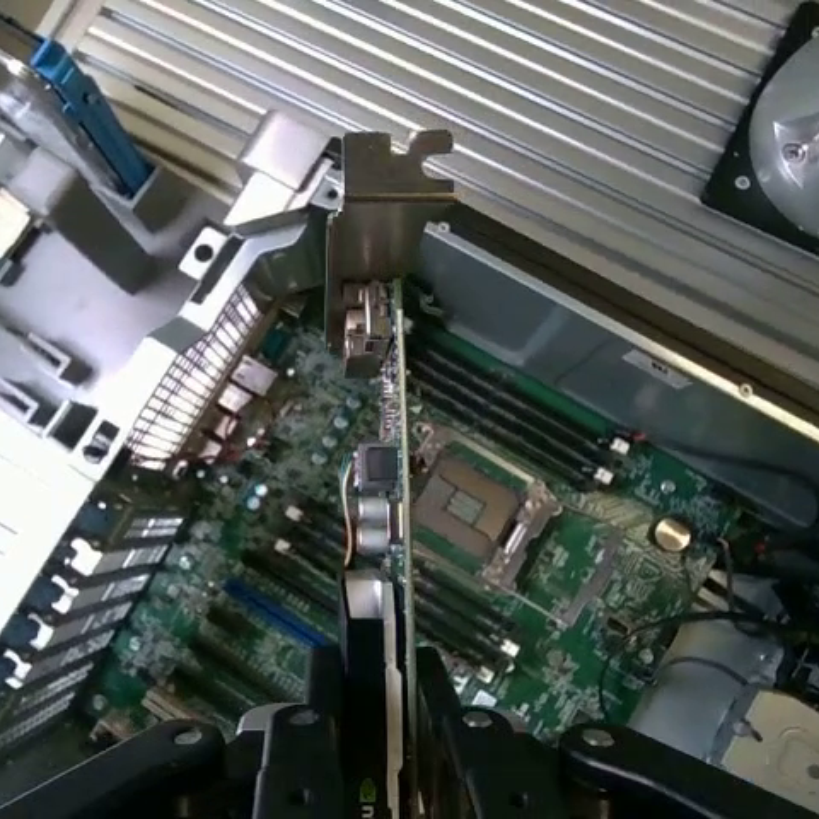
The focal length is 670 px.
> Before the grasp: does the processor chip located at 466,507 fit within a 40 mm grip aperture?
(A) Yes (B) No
(B)
